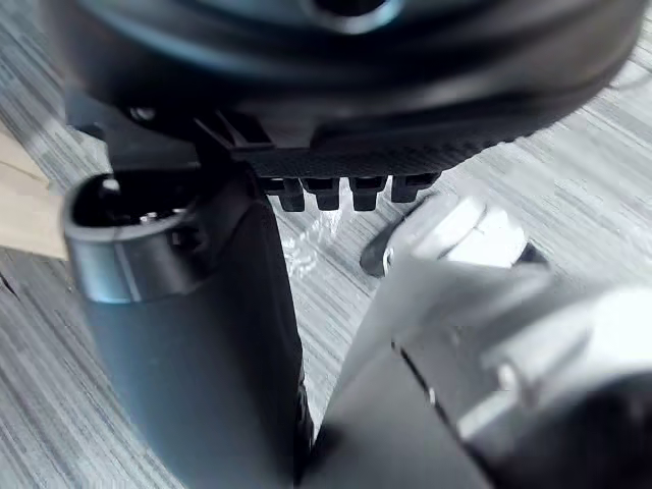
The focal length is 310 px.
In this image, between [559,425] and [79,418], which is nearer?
[559,425]

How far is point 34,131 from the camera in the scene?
0.753m

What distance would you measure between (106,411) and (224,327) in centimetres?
73.1

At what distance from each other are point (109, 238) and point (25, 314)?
2.892 feet

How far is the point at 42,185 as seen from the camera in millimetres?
649

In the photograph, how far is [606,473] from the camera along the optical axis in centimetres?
6.1

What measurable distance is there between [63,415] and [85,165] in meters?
0.532

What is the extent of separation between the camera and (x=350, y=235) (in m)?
0.599

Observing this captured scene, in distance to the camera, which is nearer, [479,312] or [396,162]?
[396,162]

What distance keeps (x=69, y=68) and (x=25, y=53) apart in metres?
1.234

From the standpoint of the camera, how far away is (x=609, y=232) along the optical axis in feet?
1.715

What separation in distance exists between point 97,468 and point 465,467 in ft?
2.498

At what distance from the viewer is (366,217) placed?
60.3 cm

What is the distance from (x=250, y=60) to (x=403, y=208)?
0.575m

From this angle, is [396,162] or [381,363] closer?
[396,162]

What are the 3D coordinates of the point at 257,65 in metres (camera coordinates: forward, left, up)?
(0.042, 0.010, 0.025)

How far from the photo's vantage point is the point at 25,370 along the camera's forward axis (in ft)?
2.036

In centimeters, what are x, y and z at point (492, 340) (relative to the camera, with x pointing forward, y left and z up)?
(12.7, -6.6, -3.8)

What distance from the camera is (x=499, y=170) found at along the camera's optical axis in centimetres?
57.2

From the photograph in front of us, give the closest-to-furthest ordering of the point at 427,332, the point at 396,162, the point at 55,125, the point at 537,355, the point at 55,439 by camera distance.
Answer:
the point at 396,162
the point at 537,355
the point at 427,332
the point at 55,439
the point at 55,125

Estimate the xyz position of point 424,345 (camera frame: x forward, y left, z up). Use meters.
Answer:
(0.129, -0.039, -0.041)

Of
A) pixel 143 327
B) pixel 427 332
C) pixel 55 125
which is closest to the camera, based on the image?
pixel 143 327

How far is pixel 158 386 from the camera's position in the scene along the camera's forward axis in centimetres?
4.9
